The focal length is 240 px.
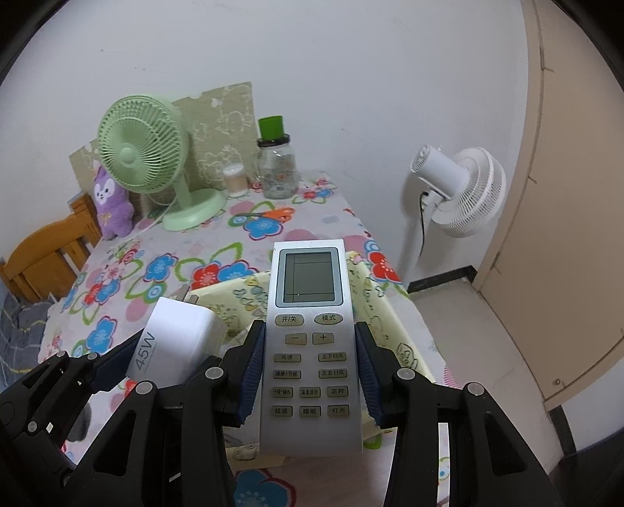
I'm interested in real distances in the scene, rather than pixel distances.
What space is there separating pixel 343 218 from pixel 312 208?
0.074 m

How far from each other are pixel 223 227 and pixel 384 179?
1.680ft

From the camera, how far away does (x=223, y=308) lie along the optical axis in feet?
0.727

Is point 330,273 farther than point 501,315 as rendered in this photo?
No

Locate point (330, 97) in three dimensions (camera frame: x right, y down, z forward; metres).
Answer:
(0.053, -0.438, 0.505)

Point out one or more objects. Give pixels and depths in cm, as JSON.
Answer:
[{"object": "silver remote control", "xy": [309, 351], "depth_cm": 10.4}]

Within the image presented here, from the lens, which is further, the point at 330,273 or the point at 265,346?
the point at 330,273

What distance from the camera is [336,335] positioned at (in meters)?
0.108

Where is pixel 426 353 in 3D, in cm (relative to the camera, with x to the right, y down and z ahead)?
(13.4, 10.0, 24.1)

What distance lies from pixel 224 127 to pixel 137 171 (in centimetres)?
26.5

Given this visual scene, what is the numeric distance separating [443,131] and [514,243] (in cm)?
63.9

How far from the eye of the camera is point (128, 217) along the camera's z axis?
494 millimetres

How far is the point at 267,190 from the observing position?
1.693ft

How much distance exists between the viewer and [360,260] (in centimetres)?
22.1

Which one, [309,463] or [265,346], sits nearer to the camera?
[265,346]

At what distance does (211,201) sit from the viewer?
1.700ft

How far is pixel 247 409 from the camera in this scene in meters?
0.073

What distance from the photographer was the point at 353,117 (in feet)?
1.806
